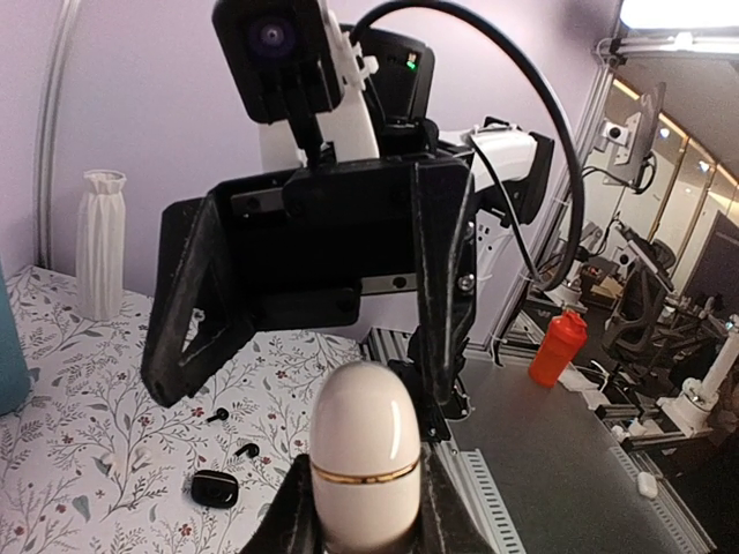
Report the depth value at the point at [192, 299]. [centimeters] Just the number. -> 11.8
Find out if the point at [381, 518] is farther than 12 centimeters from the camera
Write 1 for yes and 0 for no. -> 0
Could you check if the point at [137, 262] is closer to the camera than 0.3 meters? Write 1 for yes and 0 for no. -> 0
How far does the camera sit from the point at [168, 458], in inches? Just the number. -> 15.3
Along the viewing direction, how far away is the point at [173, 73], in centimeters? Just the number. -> 56.4
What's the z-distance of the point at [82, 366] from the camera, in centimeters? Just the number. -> 45.4
